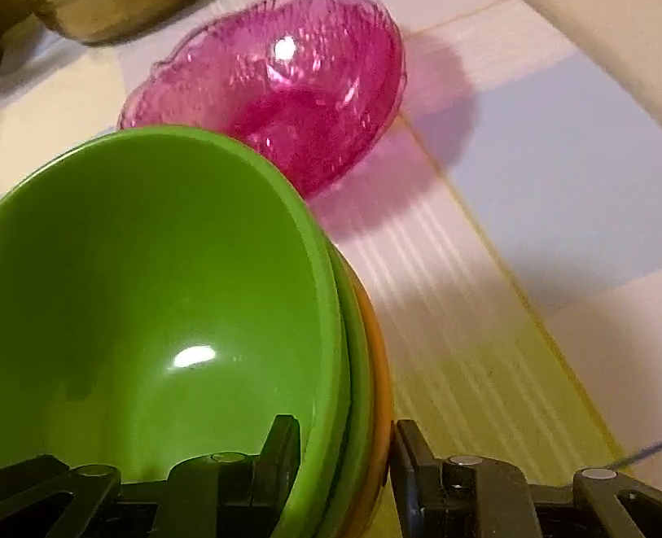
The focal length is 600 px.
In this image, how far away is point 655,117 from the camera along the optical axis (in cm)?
31.5

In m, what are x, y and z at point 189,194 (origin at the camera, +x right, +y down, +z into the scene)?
(-0.039, -0.020, 0.164)

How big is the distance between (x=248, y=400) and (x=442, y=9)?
1.114 ft

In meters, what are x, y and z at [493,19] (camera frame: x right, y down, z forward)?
(0.111, -0.172, 0.385)

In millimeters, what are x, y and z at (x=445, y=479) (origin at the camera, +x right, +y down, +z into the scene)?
(19, 35, 96)

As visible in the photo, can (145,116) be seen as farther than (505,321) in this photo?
Yes

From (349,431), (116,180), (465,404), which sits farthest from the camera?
(465,404)

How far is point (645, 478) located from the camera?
0.727ft

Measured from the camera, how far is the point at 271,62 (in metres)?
0.398

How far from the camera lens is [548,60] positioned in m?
0.352

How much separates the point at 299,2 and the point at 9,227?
286 mm

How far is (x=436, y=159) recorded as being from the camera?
1.118 ft

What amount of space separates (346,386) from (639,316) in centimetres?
20.6

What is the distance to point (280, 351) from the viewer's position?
17.1cm

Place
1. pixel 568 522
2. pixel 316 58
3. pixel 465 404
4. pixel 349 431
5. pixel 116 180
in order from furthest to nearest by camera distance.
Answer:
1. pixel 316 58
2. pixel 465 404
3. pixel 116 180
4. pixel 349 431
5. pixel 568 522

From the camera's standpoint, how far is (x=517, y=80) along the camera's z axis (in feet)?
1.149

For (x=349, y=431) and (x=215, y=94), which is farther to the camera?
(x=215, y=94)

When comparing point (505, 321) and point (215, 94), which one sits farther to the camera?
point (215, 94)

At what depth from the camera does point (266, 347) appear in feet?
0.574

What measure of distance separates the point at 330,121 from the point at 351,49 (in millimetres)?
48

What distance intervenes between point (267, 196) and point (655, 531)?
0.338 feet

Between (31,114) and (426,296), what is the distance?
0.453 metres

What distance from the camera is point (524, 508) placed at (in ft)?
0.258
